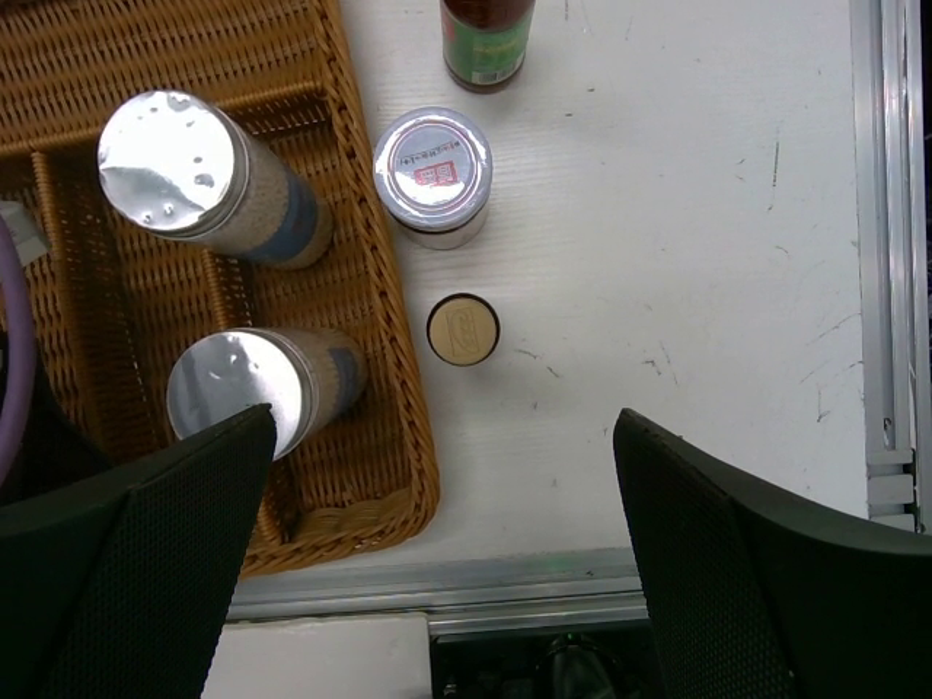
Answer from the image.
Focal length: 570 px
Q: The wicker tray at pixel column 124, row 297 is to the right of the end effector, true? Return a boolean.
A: False
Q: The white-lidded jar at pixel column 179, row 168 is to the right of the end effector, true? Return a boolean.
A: False
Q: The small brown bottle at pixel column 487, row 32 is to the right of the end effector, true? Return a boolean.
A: True
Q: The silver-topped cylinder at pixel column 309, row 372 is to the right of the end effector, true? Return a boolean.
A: False
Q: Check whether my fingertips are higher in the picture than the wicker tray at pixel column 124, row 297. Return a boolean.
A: False
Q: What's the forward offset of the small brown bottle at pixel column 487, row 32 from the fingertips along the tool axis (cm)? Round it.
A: 24
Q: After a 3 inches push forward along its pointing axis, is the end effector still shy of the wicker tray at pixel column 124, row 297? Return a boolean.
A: True
